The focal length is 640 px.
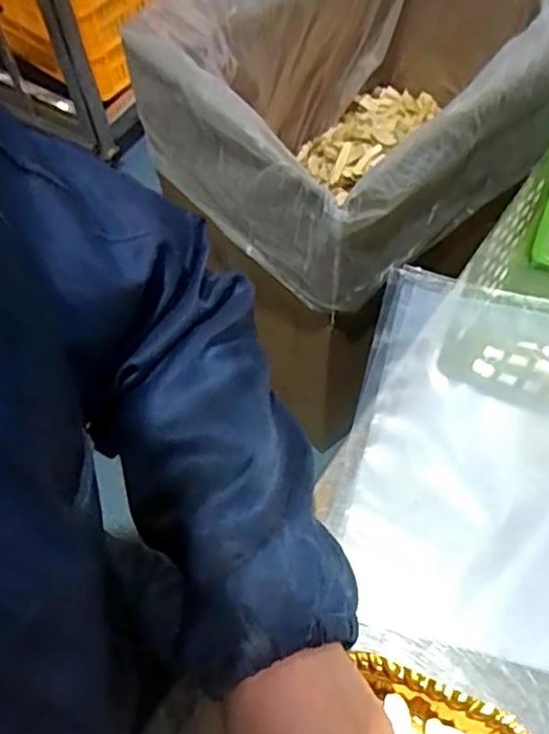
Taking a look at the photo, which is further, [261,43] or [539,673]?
[261,43]

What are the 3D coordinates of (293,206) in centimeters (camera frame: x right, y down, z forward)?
(2.5, -18.2, 81.0)

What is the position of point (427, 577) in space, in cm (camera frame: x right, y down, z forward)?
(9.4, 12.9, 36.9)

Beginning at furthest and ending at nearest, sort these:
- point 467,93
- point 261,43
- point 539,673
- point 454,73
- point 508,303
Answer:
point 454,73 → point 261,43 → point 467,93 → point 508,303 → point 539,673

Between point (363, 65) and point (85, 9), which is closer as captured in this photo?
point (363, 65)

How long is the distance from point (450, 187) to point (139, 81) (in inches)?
17.91

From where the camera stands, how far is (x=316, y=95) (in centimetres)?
126.6

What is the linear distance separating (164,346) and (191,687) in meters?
0.187

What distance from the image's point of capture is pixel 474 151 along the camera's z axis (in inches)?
34.16

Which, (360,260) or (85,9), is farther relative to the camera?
(85,9)

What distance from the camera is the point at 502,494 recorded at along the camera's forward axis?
395 mm

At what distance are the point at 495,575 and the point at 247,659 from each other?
19.2 cm

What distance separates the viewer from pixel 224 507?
0.908 feet

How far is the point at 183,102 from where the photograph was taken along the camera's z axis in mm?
921

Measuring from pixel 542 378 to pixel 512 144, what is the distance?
1.913 feet

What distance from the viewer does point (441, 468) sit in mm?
408

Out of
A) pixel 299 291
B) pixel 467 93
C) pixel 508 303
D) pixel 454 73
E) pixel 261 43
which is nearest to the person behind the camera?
pixel 508 303

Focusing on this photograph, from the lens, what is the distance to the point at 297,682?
24.3cm

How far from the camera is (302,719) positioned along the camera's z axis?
236mm

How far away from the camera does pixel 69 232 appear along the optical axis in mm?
285

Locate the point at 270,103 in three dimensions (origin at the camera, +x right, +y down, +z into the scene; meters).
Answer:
(-0.004, -0.403, 1.115)

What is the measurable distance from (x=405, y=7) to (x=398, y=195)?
0.637 meters

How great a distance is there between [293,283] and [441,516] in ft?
1.818
